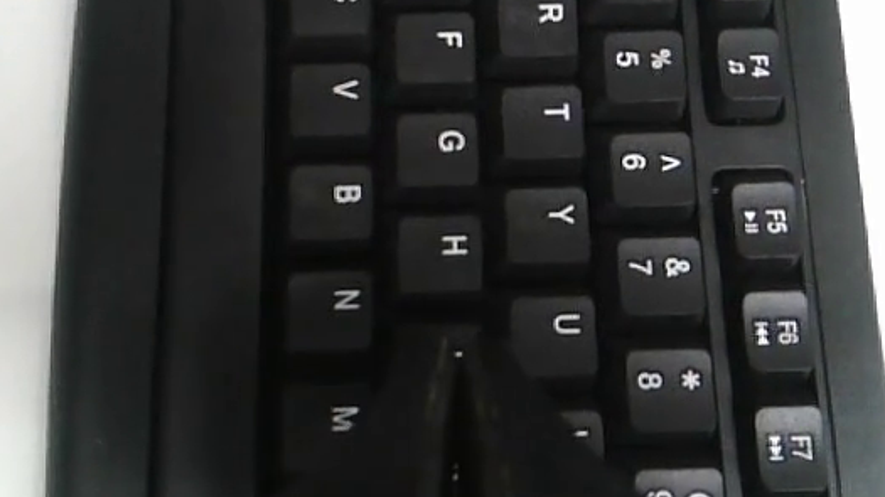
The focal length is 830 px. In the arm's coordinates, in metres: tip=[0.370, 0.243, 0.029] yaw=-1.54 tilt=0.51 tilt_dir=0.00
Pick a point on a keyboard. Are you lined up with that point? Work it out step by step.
Keyboard: at (503, 85)
Spot straight below the gripper: (452, 422)
Offset right in the picture ≈ 0.009 m
Offset up in the picture ≈ 0.060 m
Picture right, in the arm's axes = (cos(yaw), sin(yaw)) = (cos(-1.54), sin(-1.54)) = (0.031, -1.000)
Picture up, in the arm's axes = (-sin(yaw), cos(yaw)) = (1.000, 0.031)
Move = offset right × picture right + offset up × picture up = 0.009 × (0.031, -1.000) + 0.060 × (1.000, 0.031) = (0.060, -0.007) m
New position = tip + move = (0.370, 0.243) + (0.060, -0.007) = (0.430, 0.236) m
Length of the move = √(0.060² + (-0.007)²) = 0.060 m
Lined up (within 0.02 m)? 0.060 ≥ 0.02, so no
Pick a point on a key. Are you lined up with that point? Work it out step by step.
Key: at (331, 304)
Spot straight below the gripper: (452, 422)
Offset right in the picture ≈ -0.021 m
Offset up in the picture ≈ 0.020 m
Picture right, in the arm's axes = (cos(yaw), sin(yaw)) = (cos(-1.54), sin(-1.54)) = (0.031, -1.000)
Picture up, in the arm's axes = (-sin(yaw), cos(yaw)) = (1.000, 0.031)
Move = offset right × picture right + offset up × picture up = -0.021 × (0.031, -1.000) + 0.020 × (1.000, 0.031) = (0.019, 0.022) m
New position = tip + move = (0.370, 0.243) + (0.019, 0.022) = (0.389, 0.265) m
Length of the move = √(0.019² + 0.022²) = 0.029 m
Lined up (within 0.02 m)? 0.029 ≥ 0.02, so no
